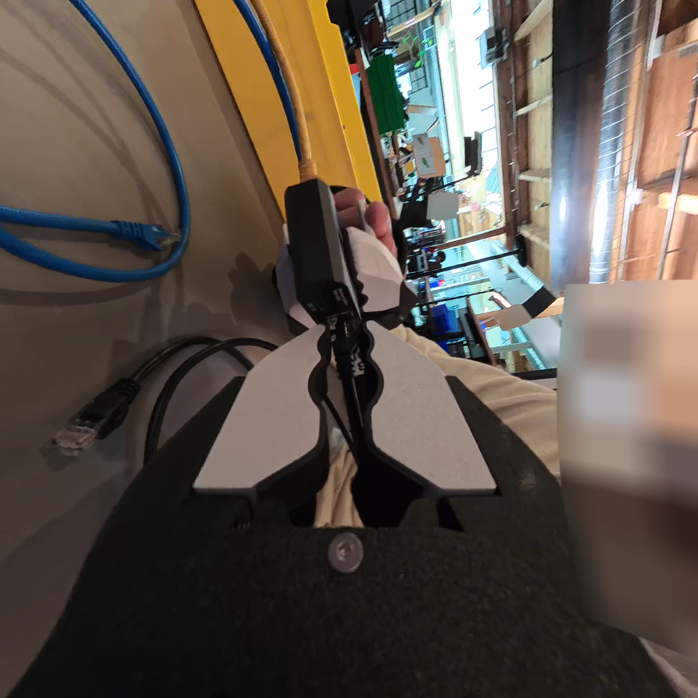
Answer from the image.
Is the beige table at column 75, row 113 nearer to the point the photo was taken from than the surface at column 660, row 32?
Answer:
Yes
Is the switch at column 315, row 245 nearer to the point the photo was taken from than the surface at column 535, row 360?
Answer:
Yes
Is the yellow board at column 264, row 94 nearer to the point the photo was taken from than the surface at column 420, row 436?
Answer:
No
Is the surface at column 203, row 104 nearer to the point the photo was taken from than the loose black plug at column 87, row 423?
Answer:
No
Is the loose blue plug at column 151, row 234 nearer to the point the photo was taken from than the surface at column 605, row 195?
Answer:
Yes
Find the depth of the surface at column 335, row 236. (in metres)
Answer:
It's roughly 0.120 m from the lens.
